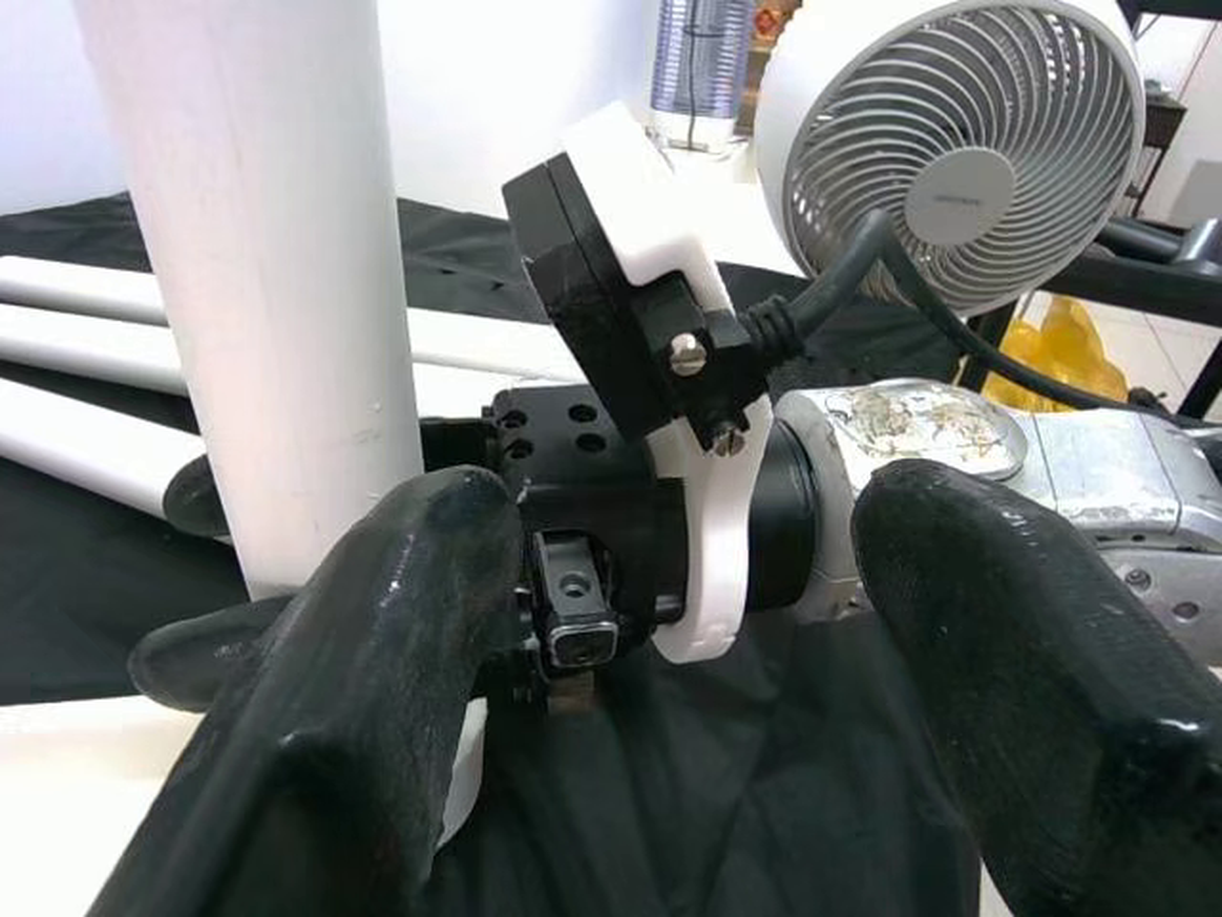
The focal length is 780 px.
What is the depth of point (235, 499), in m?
0.148
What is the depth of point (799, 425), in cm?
17.9
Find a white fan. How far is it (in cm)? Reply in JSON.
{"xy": [955, 172], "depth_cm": 51.9}
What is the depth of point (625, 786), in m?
0.212
